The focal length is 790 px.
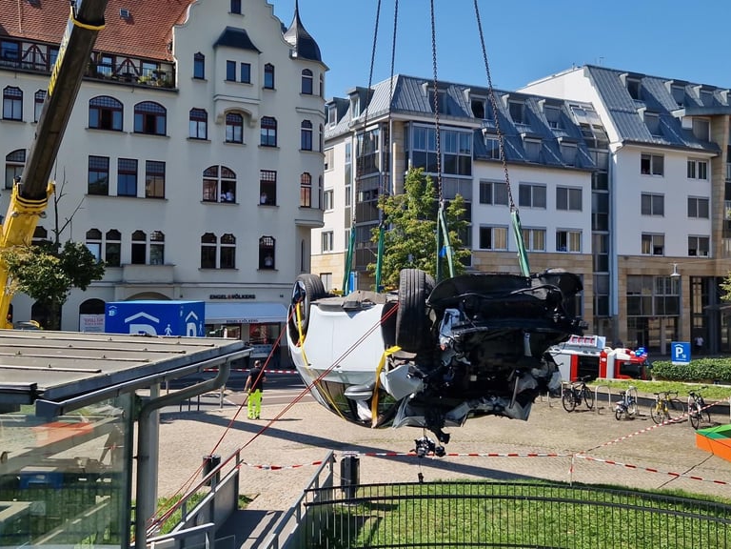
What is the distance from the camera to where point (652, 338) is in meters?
54.6

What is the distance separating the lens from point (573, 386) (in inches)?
1117

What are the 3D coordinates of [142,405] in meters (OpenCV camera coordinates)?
(-1.84, 1.08, 6.56)

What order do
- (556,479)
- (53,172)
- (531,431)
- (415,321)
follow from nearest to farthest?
(415,321) < (556,479) < (531,431) < (53,172)

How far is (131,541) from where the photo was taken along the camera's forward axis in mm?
7266

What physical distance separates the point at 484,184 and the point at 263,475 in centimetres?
3414

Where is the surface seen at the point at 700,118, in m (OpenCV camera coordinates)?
(24.38, -11.34, 56.46)

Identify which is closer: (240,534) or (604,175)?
(240,534)

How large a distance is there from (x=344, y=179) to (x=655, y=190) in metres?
21.9

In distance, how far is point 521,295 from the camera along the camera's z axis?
384 inches

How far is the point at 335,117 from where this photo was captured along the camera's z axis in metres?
54.8

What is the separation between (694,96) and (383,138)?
1088 inches

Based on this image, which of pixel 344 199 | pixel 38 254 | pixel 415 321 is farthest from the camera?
pixel 344 199

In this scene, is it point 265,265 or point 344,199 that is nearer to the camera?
point 265,265

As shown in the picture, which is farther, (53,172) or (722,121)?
(722,121)

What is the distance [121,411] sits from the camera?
6.39m

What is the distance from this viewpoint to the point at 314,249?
54.9 meters

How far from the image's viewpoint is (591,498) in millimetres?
14412

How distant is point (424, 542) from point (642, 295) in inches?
1819

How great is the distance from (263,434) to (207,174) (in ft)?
69.7

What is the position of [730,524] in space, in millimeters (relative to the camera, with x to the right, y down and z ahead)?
(5499, 3765, 11659)

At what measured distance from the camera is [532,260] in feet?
163

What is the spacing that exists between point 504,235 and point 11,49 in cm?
2902
